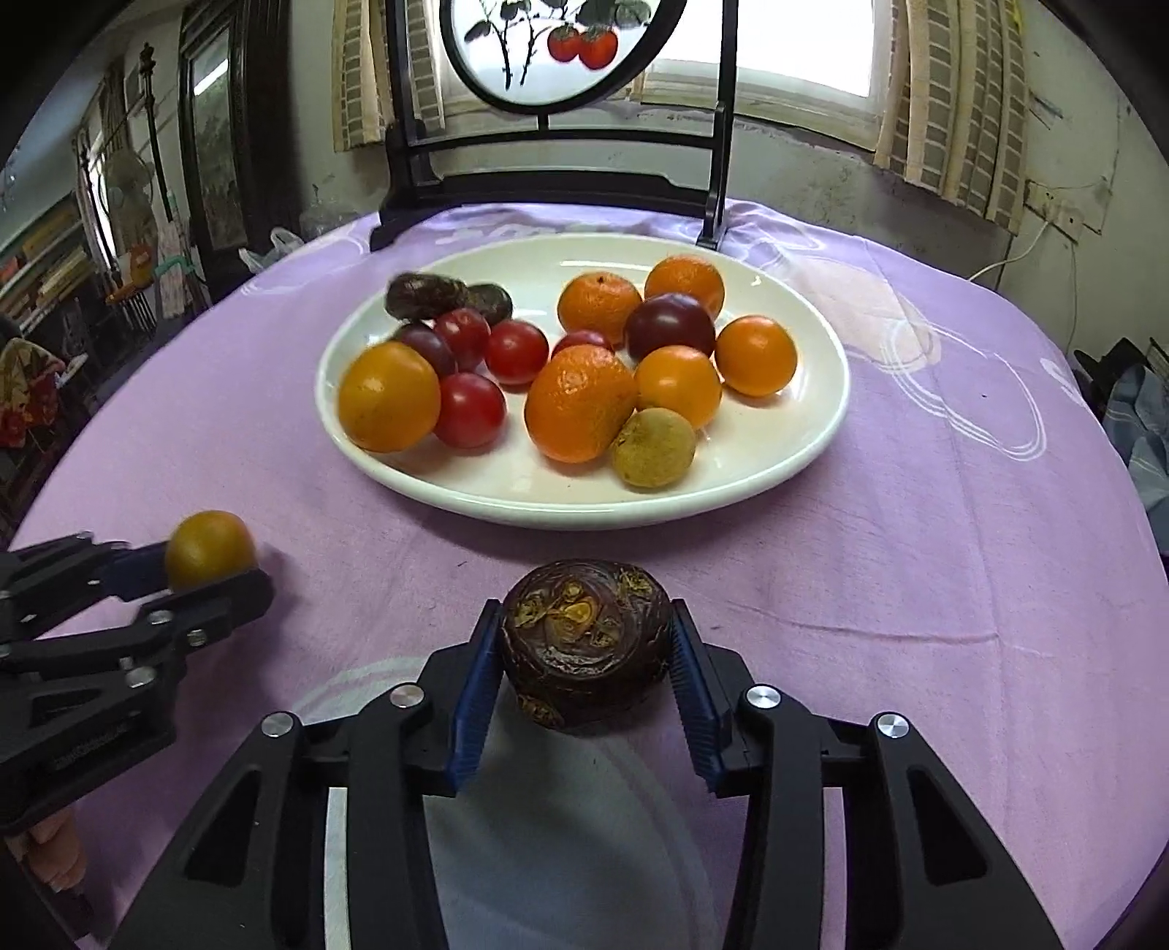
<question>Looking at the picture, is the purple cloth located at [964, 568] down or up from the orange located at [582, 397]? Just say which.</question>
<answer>down</answer>
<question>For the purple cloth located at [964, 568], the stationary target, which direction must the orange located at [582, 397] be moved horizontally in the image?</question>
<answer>right</answer>
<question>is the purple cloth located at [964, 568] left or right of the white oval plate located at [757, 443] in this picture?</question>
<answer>right</answer>
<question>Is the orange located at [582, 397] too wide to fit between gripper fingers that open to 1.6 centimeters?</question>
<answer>Yep.</answer>
